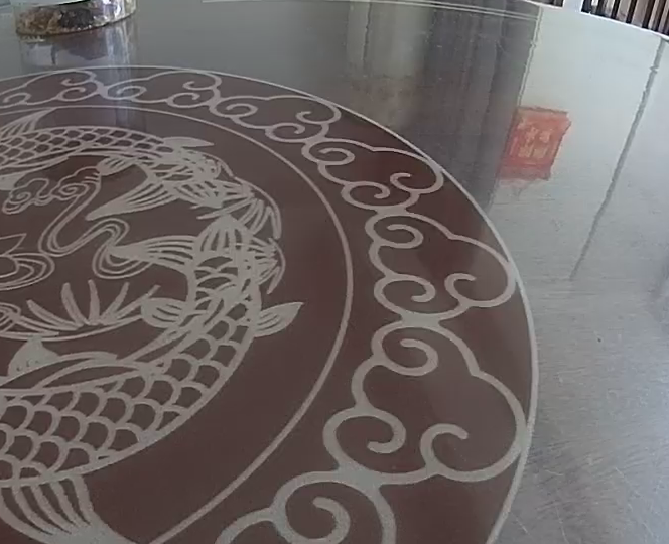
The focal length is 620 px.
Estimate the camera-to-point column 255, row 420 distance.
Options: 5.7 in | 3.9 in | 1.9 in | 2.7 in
5.7 in
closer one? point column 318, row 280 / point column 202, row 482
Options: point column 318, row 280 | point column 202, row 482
point column 202, row 482
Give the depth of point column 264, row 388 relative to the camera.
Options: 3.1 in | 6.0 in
6.0 in
